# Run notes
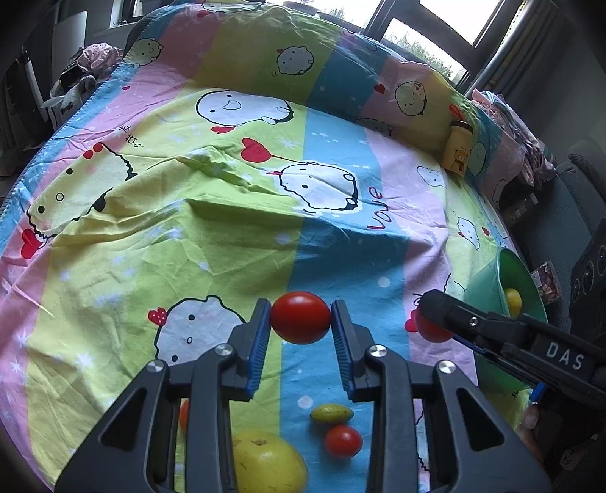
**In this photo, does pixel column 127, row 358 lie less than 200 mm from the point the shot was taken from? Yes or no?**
Yes.

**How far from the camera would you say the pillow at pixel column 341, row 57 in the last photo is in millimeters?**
Looks like 360 mm.

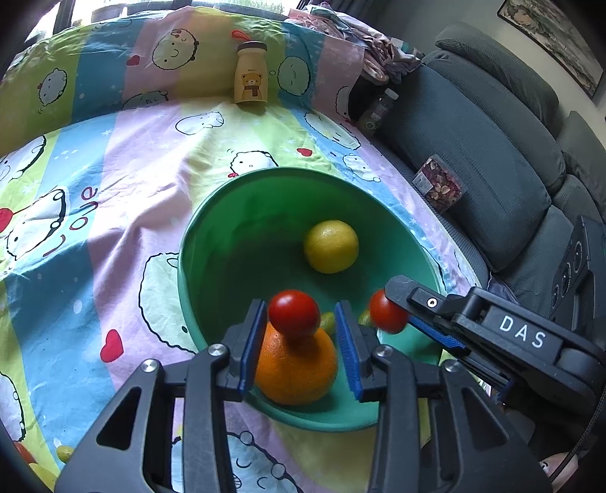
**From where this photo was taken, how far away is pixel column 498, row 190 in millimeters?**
Depth: 445 mm.

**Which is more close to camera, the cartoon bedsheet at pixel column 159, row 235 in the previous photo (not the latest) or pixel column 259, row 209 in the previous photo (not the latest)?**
The cartoon bedsheet at pixel column 159, row 235 in the previous photo (not the latest) is closest.

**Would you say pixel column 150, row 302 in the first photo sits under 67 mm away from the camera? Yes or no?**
No.

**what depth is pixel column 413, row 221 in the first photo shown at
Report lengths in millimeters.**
276 mm from the camera.

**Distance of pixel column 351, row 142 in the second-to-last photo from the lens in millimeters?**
Estimated at 363 mm.

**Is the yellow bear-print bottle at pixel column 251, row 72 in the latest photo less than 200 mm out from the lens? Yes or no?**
No.

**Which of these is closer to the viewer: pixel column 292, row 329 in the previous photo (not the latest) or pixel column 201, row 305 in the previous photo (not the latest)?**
Going with pixel column 292, row 329 in the previous photo (not the latest).

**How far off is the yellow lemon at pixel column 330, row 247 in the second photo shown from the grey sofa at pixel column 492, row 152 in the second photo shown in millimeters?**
Straight line: 626 mm.

